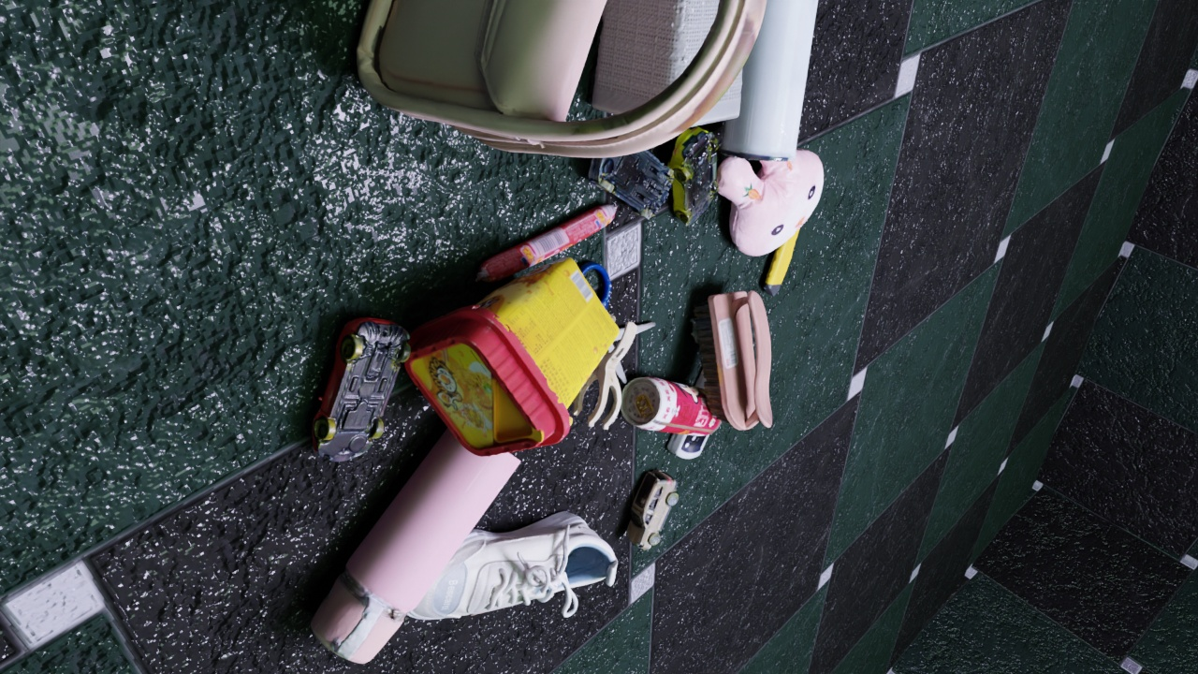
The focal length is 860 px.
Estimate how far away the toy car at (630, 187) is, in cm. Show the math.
Edge pixels: (592, 159), (663, 207)
Physical span parallel to the image plane: about 7.1 cm
Span in the image = sqrt((663 - 592)^2 + (207 - 159)^2) = 86 px
Depth = focal length * physical span / span in the image = 860 * 7.1 / 86 = 71.0 cm
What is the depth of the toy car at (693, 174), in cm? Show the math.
Edge pixels: (694, 127), (690, 222)
Physical span parallel to the image plane: about 8.7 cm
Span in the image = sqrt((694 - 690)^2 + (222 - 127)^2) = 95 px
Depth = focal length * physical span / span in the image = 860 * 8.7 / 95 = 78.8 cm
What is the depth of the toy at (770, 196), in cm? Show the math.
Edge pixels: (717, 183), (824, 183)
Physical span parallel to the image plane: about 10.7 cm
Span in the image = 824 - 717 = 107 px
Depth = focal length * physical span / span in the image = 860 * 10.7 / 107 = 86.0 cm
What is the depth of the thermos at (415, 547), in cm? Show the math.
Edge pixels: (505, 452), (349, 660)
Physical span parallel to the image plane: about 20.4 cm
Span in the image = sqrt((505 - 349)^2 + (660 - 452)^2) = 260 px
Depth = focal length * physical span / span in the image = 860 * 20.4 / 260 = 67.5 cm
